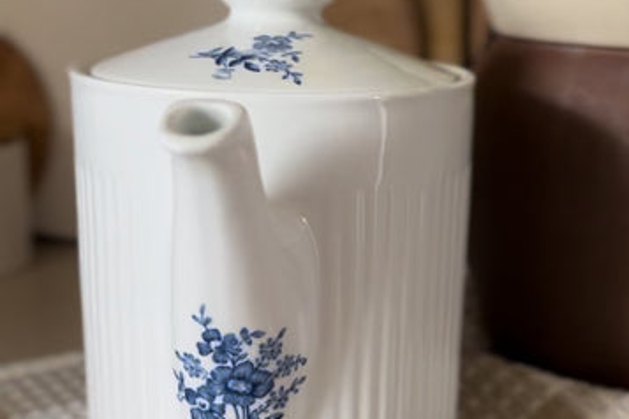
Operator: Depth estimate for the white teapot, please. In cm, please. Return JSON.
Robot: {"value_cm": 48.8}
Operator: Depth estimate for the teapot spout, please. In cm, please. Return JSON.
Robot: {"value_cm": 48.3}
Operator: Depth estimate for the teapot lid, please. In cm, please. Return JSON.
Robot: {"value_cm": 51.2}
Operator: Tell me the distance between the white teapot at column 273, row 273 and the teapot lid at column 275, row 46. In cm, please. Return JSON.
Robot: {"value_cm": 7.0}
